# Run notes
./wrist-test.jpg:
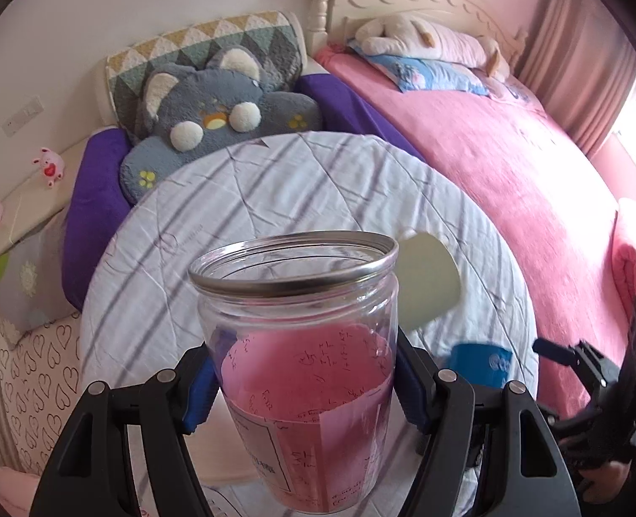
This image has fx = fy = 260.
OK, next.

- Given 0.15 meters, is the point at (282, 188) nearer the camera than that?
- Nope.
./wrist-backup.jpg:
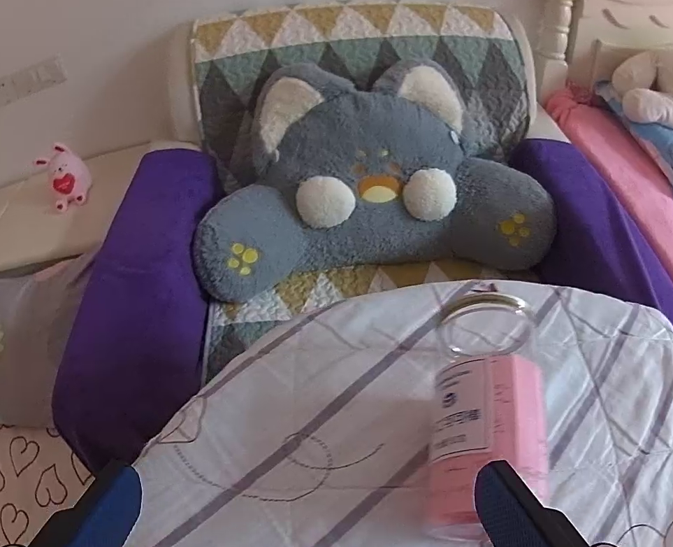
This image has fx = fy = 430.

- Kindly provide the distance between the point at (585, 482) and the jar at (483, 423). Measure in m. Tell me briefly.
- About 0.110 meters, straight-line.
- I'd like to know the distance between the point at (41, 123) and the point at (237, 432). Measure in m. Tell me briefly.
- Straight line: 1.146 meters.
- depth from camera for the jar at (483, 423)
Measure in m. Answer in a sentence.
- That's 0.194 meters.
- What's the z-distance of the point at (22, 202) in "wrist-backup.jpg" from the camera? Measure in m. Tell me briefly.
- Close to 0.963 meters.
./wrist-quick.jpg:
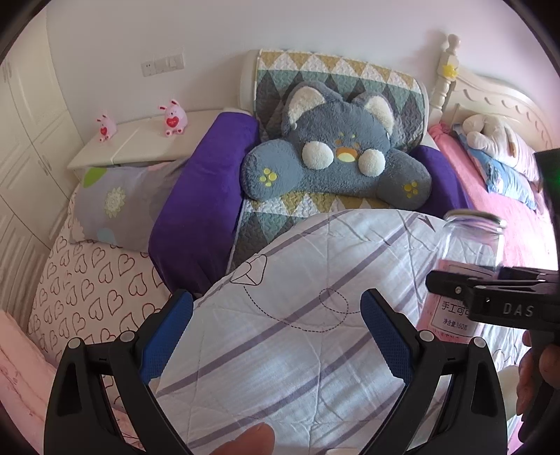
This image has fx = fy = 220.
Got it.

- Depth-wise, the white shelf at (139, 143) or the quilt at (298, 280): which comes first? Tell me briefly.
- The quilt, it seems.
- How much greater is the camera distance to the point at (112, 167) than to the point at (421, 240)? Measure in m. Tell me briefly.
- Around 0.530 meters, I think.
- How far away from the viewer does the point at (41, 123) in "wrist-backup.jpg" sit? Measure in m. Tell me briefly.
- 0.941 meters from the camera.
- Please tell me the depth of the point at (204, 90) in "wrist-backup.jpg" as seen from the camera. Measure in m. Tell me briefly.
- 0.770 meters.
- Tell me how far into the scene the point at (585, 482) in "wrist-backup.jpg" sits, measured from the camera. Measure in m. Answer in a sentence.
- I'd estimate 0.221 meters.
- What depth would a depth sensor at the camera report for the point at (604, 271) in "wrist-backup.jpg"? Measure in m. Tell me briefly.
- Estimated at 0.561 meters.
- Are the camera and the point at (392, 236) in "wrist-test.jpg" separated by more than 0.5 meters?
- Nope.
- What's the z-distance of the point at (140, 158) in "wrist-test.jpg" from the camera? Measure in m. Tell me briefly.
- Approximately 0.559 meters.
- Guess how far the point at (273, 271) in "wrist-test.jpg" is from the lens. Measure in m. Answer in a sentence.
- I'd say 0.121 meters.
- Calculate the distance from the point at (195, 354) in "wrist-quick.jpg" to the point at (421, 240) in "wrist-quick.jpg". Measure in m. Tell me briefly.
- Just about 0.289 meters.
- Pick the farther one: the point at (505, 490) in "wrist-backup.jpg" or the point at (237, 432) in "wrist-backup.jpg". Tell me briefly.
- The point at (237, 432) in "wrist-backup.jpg", by depth.
